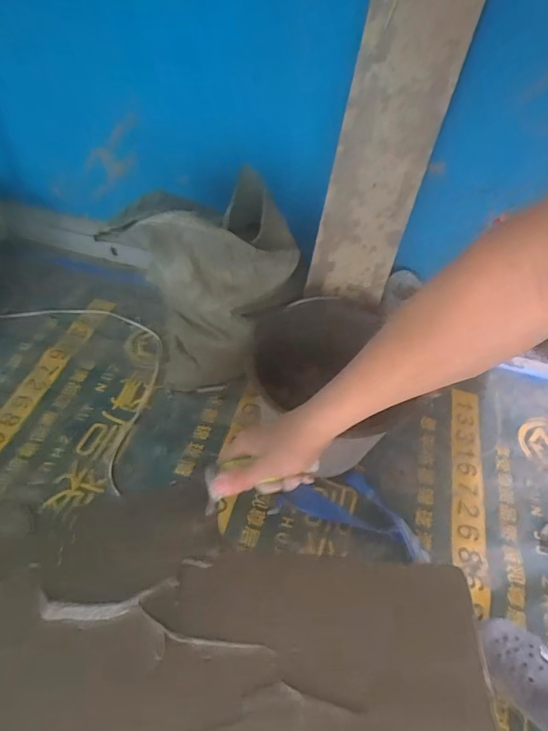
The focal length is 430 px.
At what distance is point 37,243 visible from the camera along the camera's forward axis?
1.182 meters

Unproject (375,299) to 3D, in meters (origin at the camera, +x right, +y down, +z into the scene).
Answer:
(0.216, -0.140, 0.922)

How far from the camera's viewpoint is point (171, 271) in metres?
0.759

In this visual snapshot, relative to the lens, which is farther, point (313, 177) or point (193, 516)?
point (313, 177)

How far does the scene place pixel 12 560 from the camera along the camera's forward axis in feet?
1.401

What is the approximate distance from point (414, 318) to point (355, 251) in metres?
0.586

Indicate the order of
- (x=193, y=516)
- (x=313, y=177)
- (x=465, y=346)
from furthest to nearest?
1. (x=313, y=177)
2. (x=193, y=516)
3. (x=465, y=346)

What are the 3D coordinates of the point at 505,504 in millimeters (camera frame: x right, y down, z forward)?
(480, 289, 898)

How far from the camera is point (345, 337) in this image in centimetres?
88.7

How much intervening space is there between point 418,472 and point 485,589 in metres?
0.242

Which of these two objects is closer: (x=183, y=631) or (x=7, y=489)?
(x=183, y=631)

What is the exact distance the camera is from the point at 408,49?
71.0 cm

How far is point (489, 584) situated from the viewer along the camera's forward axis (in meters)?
0.788

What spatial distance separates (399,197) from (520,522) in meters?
0.689

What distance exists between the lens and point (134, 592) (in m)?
0.417

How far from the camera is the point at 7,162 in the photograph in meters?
1.069

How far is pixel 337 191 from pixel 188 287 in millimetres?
337

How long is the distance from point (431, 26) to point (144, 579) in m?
0.880

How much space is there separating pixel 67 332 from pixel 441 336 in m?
0.974

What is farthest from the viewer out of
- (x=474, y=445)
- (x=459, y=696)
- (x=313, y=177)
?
(x=313, y=177)

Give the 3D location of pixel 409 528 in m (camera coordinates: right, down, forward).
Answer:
(0.263, 0.316, 0.842)

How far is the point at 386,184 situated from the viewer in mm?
814

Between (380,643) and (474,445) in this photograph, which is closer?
(380,643)
